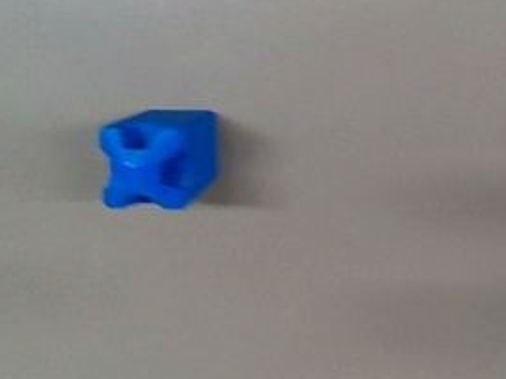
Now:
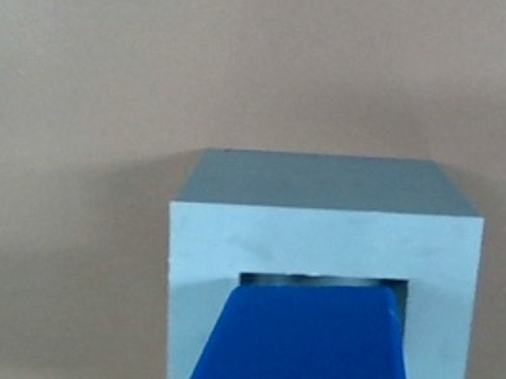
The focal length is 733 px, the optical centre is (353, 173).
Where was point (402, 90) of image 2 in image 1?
out of view
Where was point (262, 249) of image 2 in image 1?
out of view
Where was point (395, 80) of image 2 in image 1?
out of view
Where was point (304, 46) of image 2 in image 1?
out of view
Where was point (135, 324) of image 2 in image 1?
out of view
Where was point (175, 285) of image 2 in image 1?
out of view
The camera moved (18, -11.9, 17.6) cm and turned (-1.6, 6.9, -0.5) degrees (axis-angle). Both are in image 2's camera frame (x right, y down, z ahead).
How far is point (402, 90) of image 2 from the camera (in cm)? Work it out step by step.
Match in image 1: out of view, so can't triangulate
Estimated depth ≈ 28.1 cm
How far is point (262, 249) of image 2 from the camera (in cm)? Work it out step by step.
Match in image 1: out of view, so can't triangulate
Estimated depth ≈ 20.8 cm
